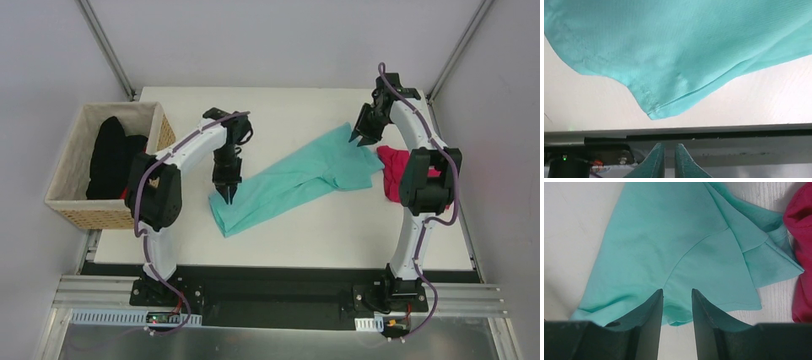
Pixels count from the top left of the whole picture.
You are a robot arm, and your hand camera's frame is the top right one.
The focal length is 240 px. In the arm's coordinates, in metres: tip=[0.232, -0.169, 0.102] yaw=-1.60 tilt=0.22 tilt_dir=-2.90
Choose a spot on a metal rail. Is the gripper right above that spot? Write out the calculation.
Metal rail: pixel (750, 144)
Spot straight below the gripper: (664, 61)
Offset right in the image ≈ 0.132 m
Offset up in the image ≈ -0.223 m
Image right, in the arm's axes = (cos(yaw), sin(yaw)) = (cos(-1.60), sin(-1.60)) = (-0.029, -1.000)
Image up, in the arm's axes = (-sin(yaw), cos(yaw)) = (1.000, -0.029)
Move = offset right × image right + offset up × image up = 0.132 × (-0.029, -1.000) + (-0.223) × (1.000, -0.029) = (-0.227, -0.126) m
New position = tip + move = (0.232, -0.169) + (-0.227, -0.126) = (0.005, -0.295) m
Distance to move = √((-0.227)² + (-0.126)²) = 0.260 m
Lined up (within 0.02 m)? 0.260 ≥ 0.02, so no
